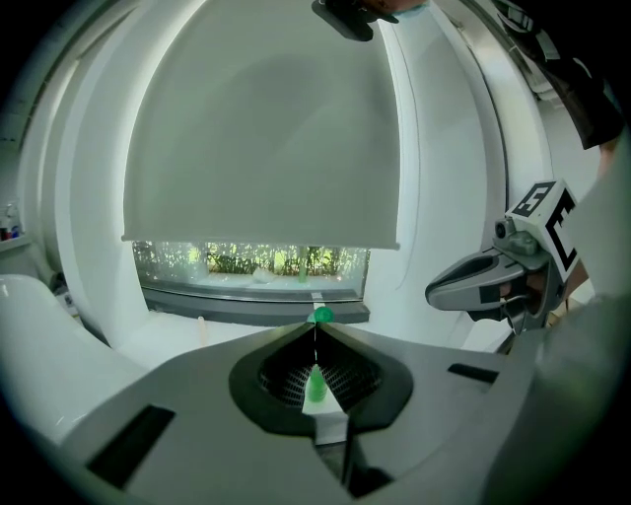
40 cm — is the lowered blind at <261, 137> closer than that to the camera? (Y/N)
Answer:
Y
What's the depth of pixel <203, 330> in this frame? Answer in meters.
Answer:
0.401 m, roughly.
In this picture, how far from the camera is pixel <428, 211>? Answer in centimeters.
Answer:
Pixel <428, 211> sits about 28.8 cm away.
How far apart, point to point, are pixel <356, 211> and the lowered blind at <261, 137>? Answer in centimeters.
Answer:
They're about 27.0 cm apart.
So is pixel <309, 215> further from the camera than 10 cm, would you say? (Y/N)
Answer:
Y
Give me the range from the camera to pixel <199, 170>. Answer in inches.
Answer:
Close to 10.5 in.
